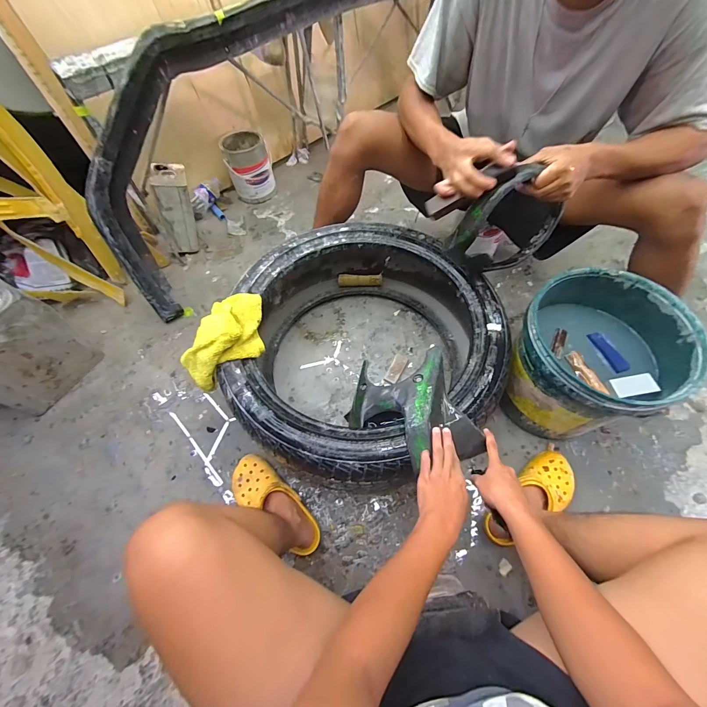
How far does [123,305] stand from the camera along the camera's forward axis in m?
1.13

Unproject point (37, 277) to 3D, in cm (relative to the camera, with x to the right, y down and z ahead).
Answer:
(-105.1, -25.1, 109.1)

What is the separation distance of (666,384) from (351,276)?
2.665ft

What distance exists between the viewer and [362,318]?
3.483ft

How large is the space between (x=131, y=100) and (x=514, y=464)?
1.30 m

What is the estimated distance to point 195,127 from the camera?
47.71 inches

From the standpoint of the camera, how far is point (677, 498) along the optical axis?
2.551 feet

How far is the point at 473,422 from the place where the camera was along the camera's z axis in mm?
631

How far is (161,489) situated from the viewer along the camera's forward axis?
2.720 ft

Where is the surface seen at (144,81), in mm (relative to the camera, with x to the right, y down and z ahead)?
(-506, -657, 793)

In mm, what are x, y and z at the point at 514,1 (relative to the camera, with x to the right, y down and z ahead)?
(282, -615, 575)

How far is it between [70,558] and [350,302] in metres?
0.97

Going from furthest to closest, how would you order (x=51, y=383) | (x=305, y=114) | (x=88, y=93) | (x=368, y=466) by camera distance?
(x=305, y=114)
(x=51, y=383)
(x=88, y=93)
(x=368, y=466)

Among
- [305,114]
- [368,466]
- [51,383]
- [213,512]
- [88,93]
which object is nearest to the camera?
[213,512]

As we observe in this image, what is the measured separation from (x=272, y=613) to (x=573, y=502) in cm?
72.4

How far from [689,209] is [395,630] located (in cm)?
87.5

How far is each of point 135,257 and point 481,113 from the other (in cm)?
98.0

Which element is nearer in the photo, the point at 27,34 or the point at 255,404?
the point at 255,404

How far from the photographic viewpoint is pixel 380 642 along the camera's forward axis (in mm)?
323

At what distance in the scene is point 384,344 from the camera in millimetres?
1012

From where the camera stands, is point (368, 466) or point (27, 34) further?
point (27, 34)

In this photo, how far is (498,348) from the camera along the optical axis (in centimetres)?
70.7

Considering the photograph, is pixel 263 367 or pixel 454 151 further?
pixel 263 367
